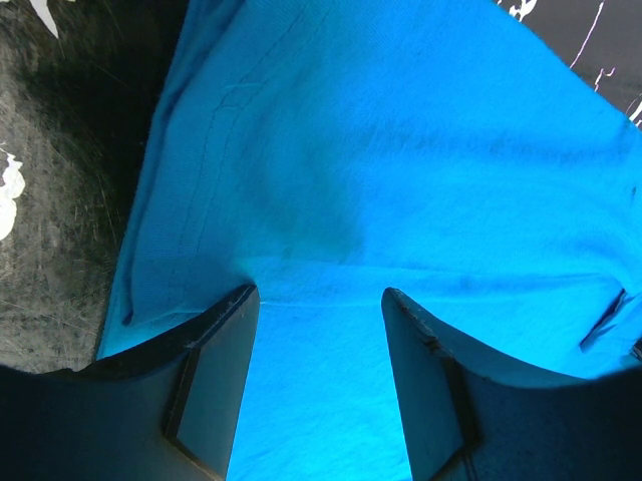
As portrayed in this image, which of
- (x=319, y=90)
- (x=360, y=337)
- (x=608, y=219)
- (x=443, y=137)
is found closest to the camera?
(x=319, y=90)

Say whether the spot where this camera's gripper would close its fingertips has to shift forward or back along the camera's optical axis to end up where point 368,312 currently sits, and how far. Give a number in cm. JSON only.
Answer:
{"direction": "forward", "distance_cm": 4.5}

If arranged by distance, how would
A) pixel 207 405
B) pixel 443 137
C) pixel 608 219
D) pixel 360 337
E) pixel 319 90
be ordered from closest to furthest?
pixel 207 405
pixel 319 90
pixel 443 137
pixel 360 337
pixel 608 219

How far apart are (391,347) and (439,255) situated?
0.250 ft

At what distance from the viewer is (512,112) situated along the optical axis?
165 millimetres

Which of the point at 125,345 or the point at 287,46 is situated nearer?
the point at 287,46

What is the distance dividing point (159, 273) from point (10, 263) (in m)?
0.04

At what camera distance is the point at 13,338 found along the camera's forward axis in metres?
0.12

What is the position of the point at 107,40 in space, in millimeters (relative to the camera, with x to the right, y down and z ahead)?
(-51, -48, 91)

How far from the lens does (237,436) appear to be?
0.658 ft

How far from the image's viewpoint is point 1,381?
0.04m

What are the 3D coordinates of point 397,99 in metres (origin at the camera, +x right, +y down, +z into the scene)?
(0.026, -0.051, 0.137)

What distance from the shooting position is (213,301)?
0.15 m

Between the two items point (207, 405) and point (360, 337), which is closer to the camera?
point (207, 405)

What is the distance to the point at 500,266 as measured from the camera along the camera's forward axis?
0.23m

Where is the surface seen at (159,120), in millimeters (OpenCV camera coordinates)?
(-44, -34, 106)

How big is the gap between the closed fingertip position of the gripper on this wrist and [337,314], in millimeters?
39

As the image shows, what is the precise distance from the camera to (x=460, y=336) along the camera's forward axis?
9.6cm

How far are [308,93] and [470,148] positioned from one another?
0.08m

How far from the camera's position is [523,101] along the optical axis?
0.541 feet

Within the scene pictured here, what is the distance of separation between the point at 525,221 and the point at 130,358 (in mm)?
204

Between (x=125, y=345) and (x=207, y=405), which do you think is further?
(x=125, y=345)

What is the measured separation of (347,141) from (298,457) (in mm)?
201

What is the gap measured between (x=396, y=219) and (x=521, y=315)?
0.543ft

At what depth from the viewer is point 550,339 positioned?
327 millimetres

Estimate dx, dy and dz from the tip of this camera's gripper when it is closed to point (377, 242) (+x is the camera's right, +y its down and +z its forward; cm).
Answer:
(2.6, -2.0, 2.2)

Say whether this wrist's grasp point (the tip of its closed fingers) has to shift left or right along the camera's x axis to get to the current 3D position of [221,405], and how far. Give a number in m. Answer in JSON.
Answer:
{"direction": "left", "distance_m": 0.025}
